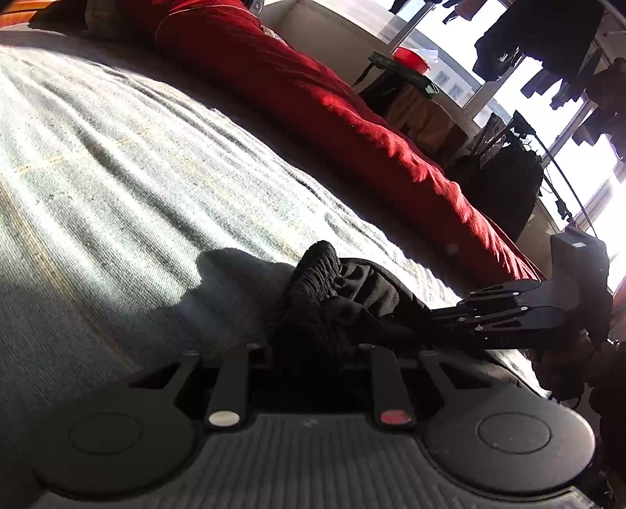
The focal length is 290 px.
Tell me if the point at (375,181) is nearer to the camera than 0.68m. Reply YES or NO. YES
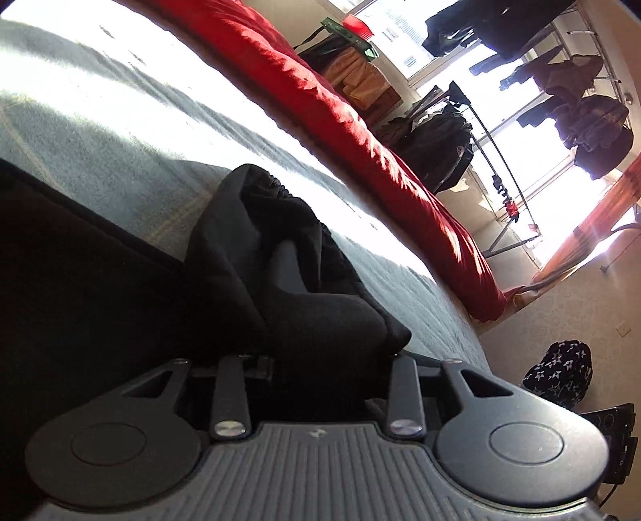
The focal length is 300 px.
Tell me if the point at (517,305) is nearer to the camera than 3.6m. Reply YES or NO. YES
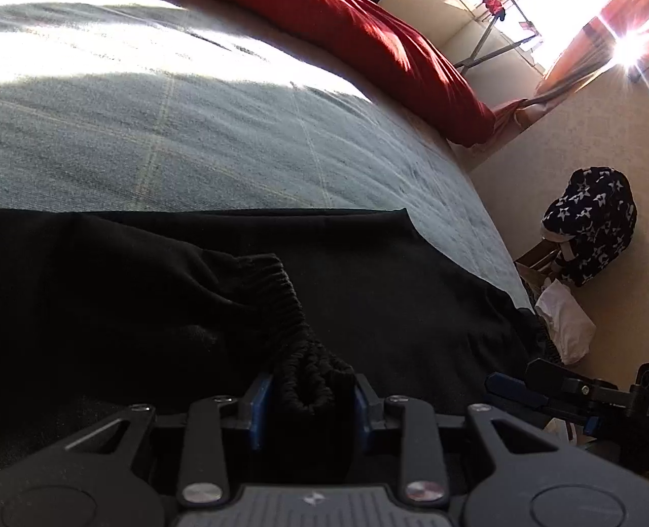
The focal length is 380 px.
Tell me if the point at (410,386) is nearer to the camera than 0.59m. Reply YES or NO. YES
